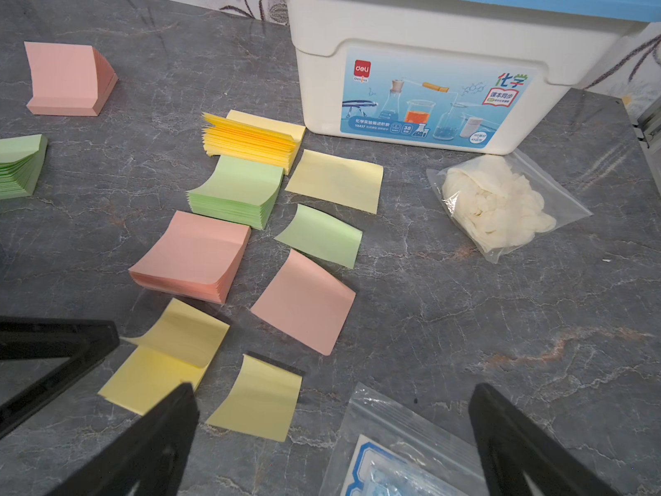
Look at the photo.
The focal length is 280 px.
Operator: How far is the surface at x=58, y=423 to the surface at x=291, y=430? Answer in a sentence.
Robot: I get 0.176 meters.
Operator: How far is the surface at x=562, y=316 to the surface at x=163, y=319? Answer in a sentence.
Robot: I get 0.371 meters.
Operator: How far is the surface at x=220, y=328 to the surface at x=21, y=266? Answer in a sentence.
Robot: I get 0.209 meters.
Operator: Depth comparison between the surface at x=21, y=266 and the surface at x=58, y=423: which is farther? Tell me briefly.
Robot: the surface at x=21, y=266
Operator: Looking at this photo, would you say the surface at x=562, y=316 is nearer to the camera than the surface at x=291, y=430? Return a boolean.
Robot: false
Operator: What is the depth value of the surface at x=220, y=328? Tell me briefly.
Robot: Depth: 0.251 meters.
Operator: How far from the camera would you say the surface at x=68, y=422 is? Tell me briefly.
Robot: Estimated at 0.217 meters.
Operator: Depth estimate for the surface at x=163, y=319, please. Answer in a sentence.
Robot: It's roughly 0.249 meters from the lens.
